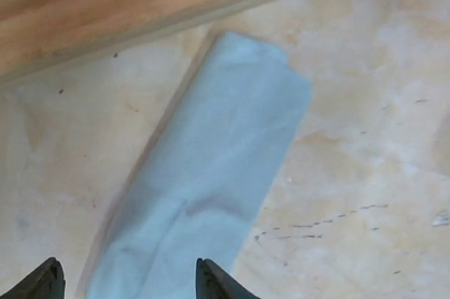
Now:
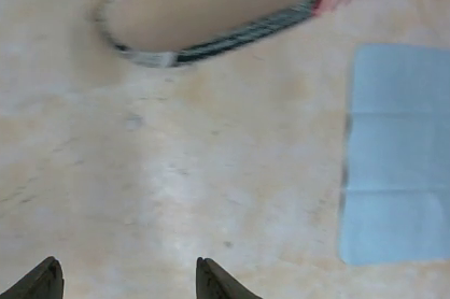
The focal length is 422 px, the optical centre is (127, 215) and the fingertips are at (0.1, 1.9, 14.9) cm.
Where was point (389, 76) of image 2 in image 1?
out of view
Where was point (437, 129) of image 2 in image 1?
out of view
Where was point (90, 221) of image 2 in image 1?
[348, 284]
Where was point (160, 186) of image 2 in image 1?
[422, 288]
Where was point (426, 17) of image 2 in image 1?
out of view
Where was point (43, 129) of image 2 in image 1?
[369, 183]
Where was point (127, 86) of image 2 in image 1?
out of view
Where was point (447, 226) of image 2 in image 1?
out of view
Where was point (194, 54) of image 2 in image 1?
out of view
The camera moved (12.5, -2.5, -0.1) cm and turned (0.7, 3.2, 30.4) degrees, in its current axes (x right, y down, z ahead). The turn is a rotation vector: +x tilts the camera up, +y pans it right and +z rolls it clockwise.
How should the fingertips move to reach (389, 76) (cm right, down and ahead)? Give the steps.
Same point in image 1: out of view, so can't triangulate
Depth ~ 25.8 cm
Right of the camera ~ 16.2 cm
Down from the camera ~ -8.7 cm
From the fingertips = (right, down, depth) - fingertips = (16.2, -8.7, 25.8) - (0.1, 1.9, 14.9) = (16.1, -10.6, 10.9) cm
Is that point where the fingertips would close? no
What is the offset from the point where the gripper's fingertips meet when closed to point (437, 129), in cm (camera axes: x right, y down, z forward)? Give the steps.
Same point in image 1: out of view, so can't triangulate
Depth ~ 27.3 cm
Right of the camera ~ 20.4 cm
Down from the camera ~ -5.7 cm
From the fingertips = (right, down, depth) - fingertips = (20.4, -5.7, 27.3) - (0.1, 1.9, 14.9) = (20.3, -7.6, 12.4) cm
Is that point where the fingertips would close? no
